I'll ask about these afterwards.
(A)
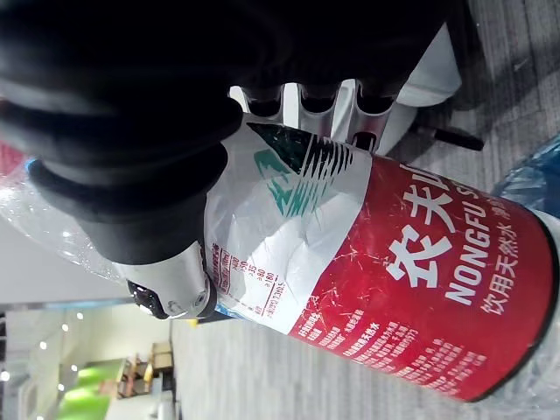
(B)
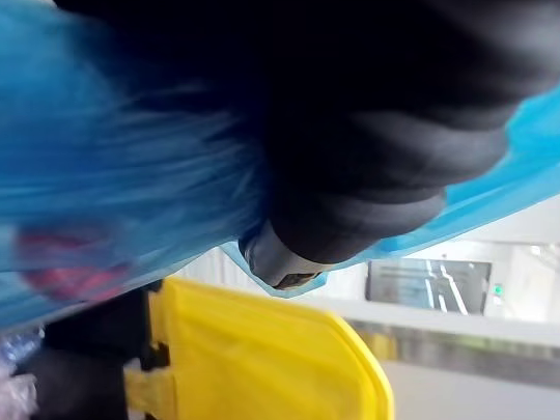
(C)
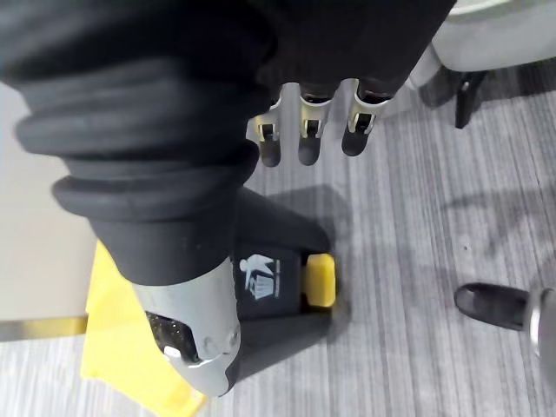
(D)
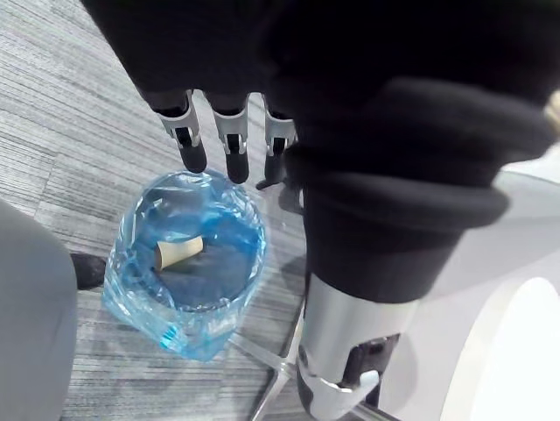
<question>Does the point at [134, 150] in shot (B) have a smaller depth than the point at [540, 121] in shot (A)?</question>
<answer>yes</answer>
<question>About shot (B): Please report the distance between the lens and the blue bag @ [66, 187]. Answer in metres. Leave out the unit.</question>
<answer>0.088</answer>
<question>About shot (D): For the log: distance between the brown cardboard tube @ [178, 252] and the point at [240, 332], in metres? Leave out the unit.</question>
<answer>0.310</answer>
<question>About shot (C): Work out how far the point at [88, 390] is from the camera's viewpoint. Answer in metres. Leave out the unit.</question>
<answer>1.160</answer>
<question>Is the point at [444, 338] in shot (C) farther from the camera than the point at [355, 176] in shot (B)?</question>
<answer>yes</answer>
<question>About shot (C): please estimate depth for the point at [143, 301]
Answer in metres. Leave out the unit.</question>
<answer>0.064</answer>
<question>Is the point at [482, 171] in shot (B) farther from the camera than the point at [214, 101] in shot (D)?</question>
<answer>no</answer>
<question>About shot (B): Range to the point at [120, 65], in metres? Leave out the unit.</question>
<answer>0.070</answer>
